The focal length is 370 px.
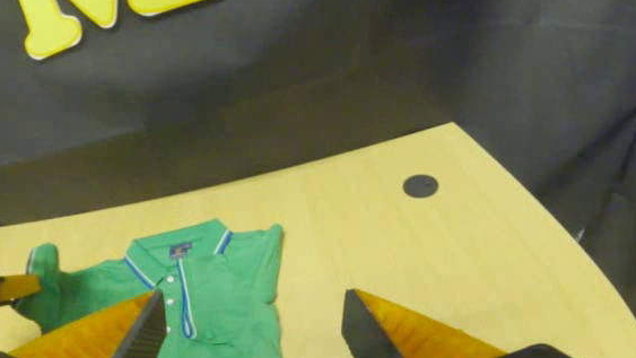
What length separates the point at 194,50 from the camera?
17.20 inches

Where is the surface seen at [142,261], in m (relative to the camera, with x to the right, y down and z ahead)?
(-0.261, 0.151, 0.496)

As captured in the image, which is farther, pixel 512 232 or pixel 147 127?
pixel 147 127

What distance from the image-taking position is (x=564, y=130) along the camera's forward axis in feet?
2.069

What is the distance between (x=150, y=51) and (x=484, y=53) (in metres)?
0.525

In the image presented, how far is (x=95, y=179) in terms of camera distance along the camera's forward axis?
1.839ft

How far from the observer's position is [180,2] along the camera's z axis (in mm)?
389

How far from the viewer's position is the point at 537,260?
39.7 cm

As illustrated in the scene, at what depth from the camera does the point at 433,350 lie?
0.101m

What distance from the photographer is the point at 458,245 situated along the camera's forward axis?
0.451 m

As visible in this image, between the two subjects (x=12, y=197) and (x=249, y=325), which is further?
(x=12, y=197)

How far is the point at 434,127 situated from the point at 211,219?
45.0 centimetres

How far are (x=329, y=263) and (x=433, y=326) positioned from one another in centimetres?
35.8

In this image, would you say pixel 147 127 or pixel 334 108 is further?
pixel 334 108

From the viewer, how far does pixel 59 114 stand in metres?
0.456

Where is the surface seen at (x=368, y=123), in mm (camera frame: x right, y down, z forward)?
(90, -106, 615)

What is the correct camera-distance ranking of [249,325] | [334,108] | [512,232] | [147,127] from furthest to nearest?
[334,108] > [147,127] > [512,232] > [249,325]

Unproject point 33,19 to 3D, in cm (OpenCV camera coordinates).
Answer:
(-40.6, -25.6, 35.2)

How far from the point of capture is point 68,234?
0.564 meters

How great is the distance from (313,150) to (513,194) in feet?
1.146

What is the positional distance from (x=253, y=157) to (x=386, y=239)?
277 mm

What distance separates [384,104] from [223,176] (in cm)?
31.6

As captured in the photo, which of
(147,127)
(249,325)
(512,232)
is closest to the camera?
(249,325)
